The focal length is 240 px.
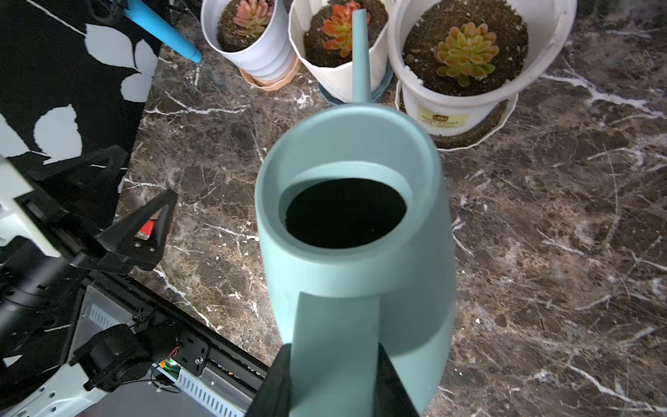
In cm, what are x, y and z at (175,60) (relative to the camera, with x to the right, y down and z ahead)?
(-36.3, -31.5, 54.7)

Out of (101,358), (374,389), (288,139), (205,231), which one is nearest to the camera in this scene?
(374,389)

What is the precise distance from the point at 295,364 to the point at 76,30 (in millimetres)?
733

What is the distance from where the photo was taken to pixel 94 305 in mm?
568

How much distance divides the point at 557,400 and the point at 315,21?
1.969 ft

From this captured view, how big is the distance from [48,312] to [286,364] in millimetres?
327

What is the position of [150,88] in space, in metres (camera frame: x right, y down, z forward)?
(-0.434, -0.263, 0.563)

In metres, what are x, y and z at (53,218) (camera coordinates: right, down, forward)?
(-0.274, 0.009, 0.227)

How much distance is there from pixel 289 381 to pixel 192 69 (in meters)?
0.643

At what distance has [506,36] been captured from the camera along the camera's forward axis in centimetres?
28.6

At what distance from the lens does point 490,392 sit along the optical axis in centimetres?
34.6

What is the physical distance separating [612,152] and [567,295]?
188 mm

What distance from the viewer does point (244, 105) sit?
0.489 meters

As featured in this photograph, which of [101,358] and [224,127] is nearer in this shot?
[101,358]

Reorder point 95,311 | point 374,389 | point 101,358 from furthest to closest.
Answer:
point 95,311 → point 101,358 → point 374,389

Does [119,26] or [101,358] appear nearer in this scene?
[101,358]

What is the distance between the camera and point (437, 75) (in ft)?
0.991

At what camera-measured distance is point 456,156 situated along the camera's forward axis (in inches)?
14.92

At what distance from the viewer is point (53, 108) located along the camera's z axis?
0.466 metres

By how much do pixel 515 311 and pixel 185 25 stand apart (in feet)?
2.685

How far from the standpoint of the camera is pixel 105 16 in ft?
1.248

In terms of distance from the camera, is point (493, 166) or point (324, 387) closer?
point (324, 387)

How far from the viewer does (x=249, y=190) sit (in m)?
0.473
